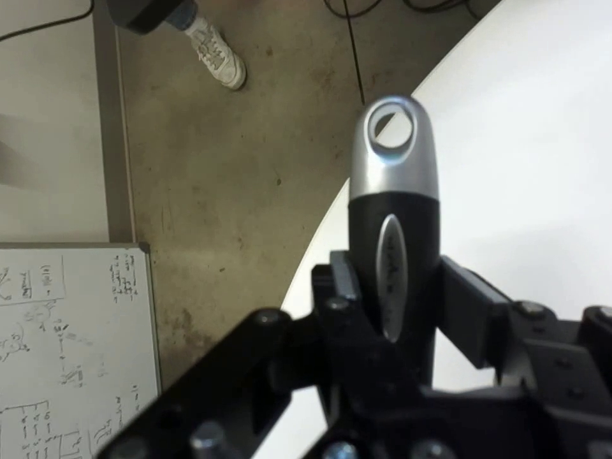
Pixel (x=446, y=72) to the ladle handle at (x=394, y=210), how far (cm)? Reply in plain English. A straight line from pixel (x=446, y=72) to the ladle handle at (x=394, y=210) would be 17.5 cm long.
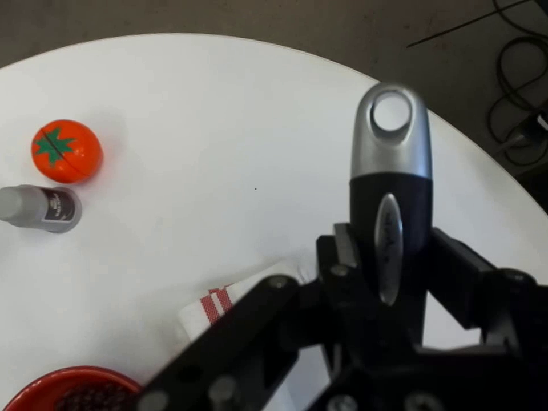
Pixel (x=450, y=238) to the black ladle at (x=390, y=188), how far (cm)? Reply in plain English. A straight line from pixel (x=450, y=238) to the black ladle at (x=390, y=188) would be 3.0 cm long.
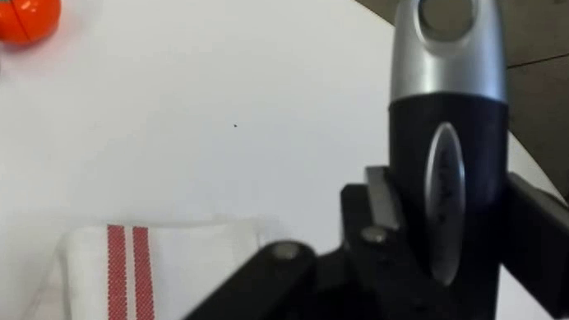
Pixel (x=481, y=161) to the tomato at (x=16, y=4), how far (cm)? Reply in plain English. A straight line from pixel (x=481, y=161) to the tomato at (x=16, y=4) would be 38.0 cm long.
